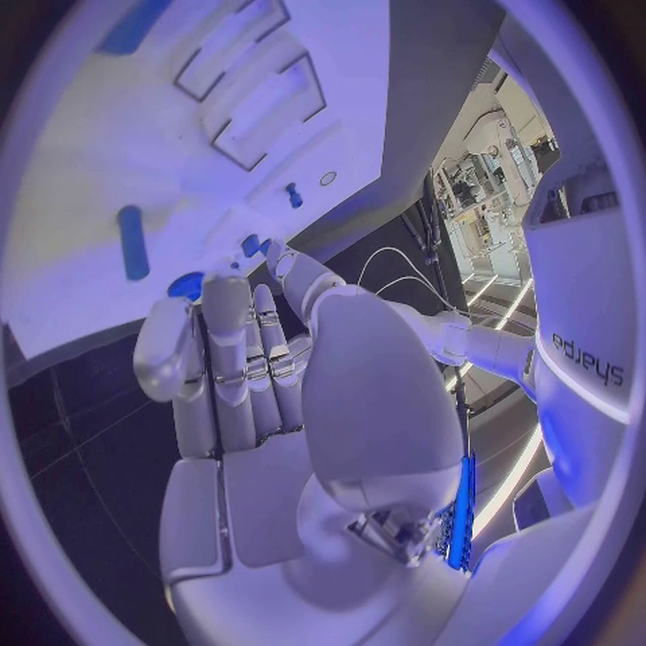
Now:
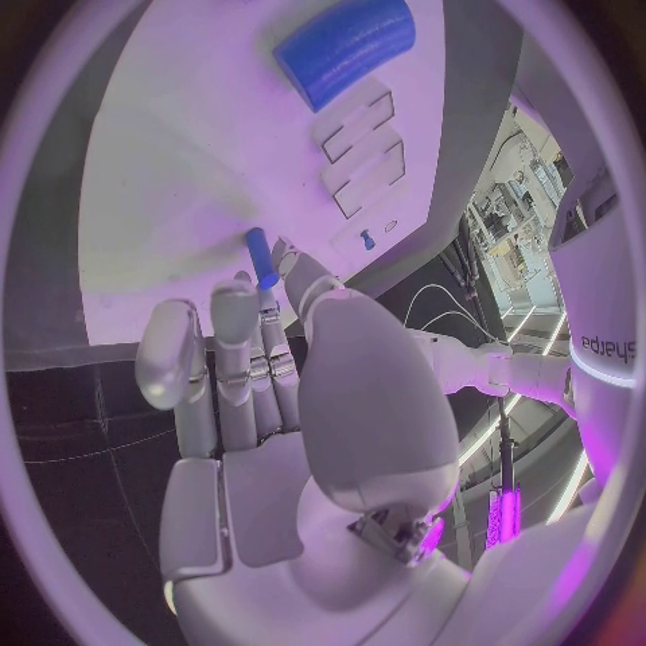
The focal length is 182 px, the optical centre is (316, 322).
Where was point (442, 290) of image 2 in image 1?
[398, 253]
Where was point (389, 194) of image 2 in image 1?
[318, 138]
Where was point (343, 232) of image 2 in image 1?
[260, 187]
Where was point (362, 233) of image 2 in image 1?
[287, 187]
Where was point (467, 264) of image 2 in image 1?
[430, 227]
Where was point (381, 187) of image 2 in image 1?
[292, 126]
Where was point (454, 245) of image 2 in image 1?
[417, 207]
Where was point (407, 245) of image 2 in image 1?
[357, 203]
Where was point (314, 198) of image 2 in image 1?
[203, 151]
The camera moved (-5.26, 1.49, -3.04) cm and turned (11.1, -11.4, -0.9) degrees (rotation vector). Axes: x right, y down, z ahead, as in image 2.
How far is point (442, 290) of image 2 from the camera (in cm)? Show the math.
Same point in image 1: (398, 253)
Lens distortion: too large to triangulate
Depth: about 62.8 cm
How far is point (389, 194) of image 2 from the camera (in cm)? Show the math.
Same point in image 1: (318, 138)
Lens distortion: too large to triangulate
Depth: about 17.9 cm
